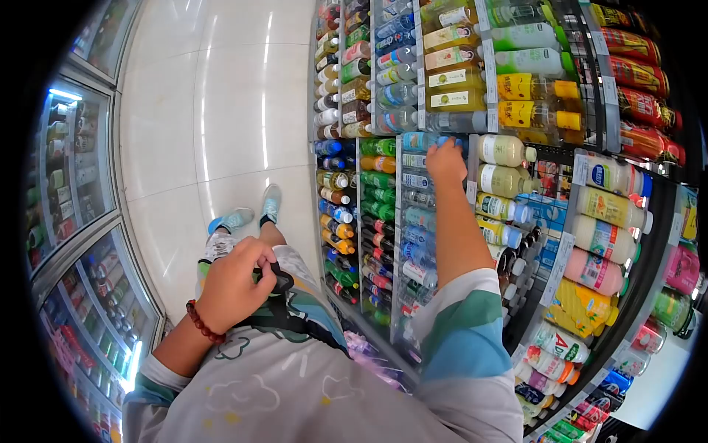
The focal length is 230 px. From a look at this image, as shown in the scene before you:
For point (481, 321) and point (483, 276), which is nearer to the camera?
point (481, 321)

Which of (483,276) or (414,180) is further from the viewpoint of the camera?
(414,180)

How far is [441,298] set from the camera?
31.0 cm

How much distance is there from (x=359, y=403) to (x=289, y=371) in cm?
9.4

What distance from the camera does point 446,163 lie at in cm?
45.4

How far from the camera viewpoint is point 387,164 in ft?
2.604

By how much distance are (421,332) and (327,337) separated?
0.157 m

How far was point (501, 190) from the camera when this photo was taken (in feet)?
1.403

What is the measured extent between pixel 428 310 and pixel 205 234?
123.3 centimetres

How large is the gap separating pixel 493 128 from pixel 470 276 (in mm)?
319

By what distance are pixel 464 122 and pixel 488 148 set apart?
137mm

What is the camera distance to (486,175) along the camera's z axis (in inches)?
17.64

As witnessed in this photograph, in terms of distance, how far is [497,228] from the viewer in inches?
18.07

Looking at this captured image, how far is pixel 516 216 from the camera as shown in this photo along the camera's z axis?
42.2 cm

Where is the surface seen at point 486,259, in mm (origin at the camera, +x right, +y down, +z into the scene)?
(181, 59, 316)

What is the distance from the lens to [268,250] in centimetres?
29.3

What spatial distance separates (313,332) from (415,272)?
1.612 ft

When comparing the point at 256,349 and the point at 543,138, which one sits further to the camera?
the point at 543,138

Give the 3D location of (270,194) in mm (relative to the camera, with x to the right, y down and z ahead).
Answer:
(-568, -156, 1189)

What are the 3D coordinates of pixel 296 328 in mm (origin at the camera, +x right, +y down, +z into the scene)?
(-115, 164, 308)

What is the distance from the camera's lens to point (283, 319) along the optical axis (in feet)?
1.023

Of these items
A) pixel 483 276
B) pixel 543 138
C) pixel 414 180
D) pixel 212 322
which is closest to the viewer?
pixel 212 322

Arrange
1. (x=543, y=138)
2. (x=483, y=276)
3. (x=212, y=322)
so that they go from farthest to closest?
(x=543, y=138)
(x=483, y=276)
(x=212, y=322)
